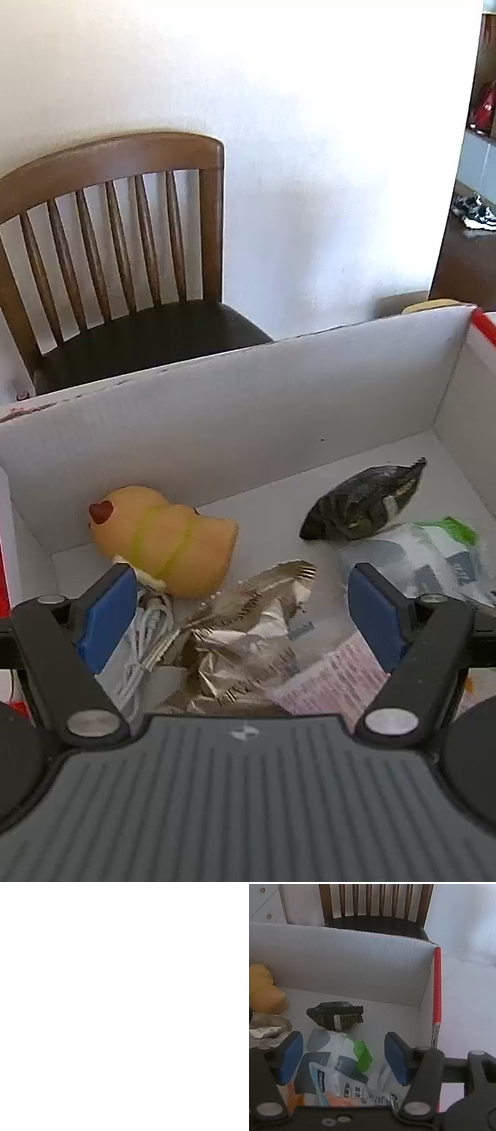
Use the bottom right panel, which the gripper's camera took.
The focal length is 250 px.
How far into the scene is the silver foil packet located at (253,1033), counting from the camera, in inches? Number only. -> 9.7
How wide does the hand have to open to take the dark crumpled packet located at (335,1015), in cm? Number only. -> 3.1
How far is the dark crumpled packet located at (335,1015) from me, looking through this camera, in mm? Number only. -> 250
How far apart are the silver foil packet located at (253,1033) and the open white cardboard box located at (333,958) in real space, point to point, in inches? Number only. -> 4.8
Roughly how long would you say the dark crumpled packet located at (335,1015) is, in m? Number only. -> 0.057
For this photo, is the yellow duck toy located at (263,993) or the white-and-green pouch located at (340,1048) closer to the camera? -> white-and-green pouch
